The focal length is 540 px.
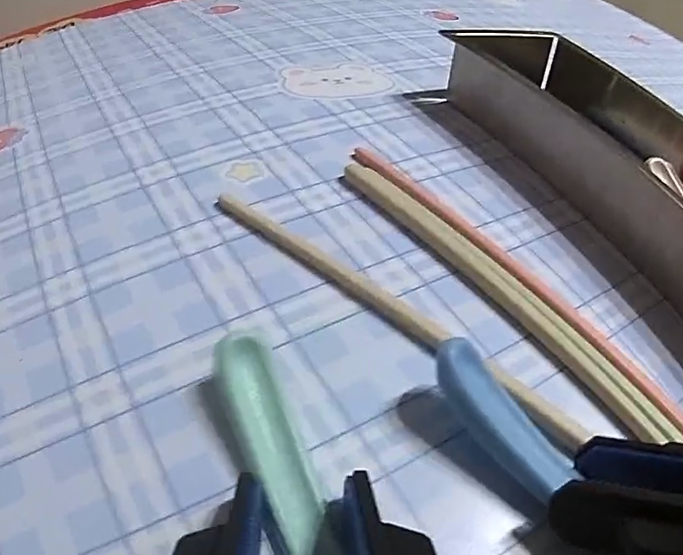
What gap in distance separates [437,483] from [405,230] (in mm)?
101

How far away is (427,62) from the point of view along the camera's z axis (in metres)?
0.331

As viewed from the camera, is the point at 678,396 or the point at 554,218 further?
the point at 554,218

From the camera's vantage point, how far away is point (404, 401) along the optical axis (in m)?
0.149

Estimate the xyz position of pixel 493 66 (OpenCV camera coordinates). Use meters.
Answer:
(0.074, -0.104, 0.238)

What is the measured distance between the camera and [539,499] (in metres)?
0.123

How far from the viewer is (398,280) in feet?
0.604

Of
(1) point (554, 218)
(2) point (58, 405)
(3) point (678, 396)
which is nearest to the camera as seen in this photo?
(2) point (58, 405)

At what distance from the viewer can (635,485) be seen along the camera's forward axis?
0.117 m

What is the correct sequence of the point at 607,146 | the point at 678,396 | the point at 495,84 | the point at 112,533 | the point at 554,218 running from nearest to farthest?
the point at 112,533, the point at 678,396, the point at 607,146, the point at 554,218, the point at 495,84

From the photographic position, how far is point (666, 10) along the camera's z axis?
4.735ft

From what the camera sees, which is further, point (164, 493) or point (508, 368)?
point (508, 368)

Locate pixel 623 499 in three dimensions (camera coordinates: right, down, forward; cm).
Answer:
(6.5, 4.7, 10.1)

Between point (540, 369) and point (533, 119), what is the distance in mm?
129

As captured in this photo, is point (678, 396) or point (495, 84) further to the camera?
point (495, 84)

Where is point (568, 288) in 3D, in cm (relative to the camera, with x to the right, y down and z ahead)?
(8.6, 0.2, 19.1)

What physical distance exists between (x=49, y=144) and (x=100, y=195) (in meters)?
0.065

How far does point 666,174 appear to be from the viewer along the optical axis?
227 mm

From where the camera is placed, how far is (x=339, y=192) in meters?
0.218

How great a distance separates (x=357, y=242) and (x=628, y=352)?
0.351ft

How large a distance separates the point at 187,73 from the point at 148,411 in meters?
0.230

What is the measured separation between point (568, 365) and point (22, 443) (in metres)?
0.170

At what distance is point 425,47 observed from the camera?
354 millimetres
